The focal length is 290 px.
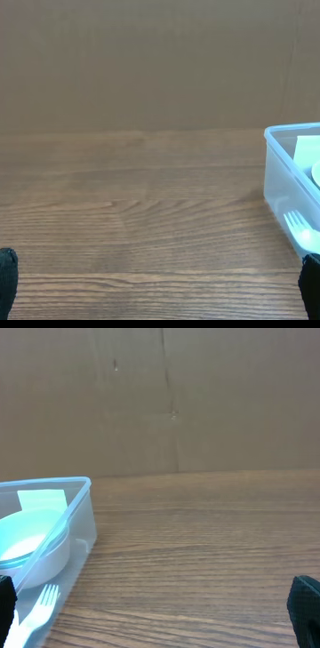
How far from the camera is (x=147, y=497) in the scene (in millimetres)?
557

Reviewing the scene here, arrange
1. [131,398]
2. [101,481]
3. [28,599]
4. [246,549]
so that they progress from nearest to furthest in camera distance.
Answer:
[28,599]
[246,549]
[131,398]
[101,481]

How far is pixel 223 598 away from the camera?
1.051 feet

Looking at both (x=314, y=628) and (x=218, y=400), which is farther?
(x=218, y=400)

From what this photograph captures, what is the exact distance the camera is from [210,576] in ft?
1.15

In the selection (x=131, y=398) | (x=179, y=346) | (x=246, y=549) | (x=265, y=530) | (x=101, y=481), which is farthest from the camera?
(x=101, y=481)

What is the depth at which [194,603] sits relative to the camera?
318 mm

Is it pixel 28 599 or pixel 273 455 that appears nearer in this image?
pixel 28 599

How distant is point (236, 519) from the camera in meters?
0.45

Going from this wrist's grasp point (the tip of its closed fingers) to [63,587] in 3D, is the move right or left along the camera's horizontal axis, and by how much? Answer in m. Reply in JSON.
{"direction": "left", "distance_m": 0.114}

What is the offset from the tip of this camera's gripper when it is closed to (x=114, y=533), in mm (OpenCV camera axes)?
(-69, 39, 365)

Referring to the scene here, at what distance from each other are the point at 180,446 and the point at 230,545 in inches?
10.62

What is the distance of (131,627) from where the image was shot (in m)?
0.30

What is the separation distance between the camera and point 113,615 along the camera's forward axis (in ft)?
1.03

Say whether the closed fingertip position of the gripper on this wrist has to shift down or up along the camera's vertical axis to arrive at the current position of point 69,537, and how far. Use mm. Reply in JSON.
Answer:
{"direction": "down", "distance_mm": 24}

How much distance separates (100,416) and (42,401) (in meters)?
0.13

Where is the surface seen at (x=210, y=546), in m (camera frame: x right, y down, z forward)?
(0.070, 0.081, 0.403)

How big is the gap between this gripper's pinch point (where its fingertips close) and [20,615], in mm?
261

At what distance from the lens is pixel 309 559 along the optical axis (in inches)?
14.04

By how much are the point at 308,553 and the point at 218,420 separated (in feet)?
0.99

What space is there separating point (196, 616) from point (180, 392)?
406mm

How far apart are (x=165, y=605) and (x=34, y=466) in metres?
0.52

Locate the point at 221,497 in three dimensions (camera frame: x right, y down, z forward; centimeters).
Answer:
(11.0, 1.7, 52.1)

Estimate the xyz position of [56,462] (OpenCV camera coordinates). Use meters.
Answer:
(-0.247, -0.061, 0.678)

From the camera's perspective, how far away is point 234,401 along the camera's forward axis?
546 millimetres

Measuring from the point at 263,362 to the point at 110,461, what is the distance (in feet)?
1.19
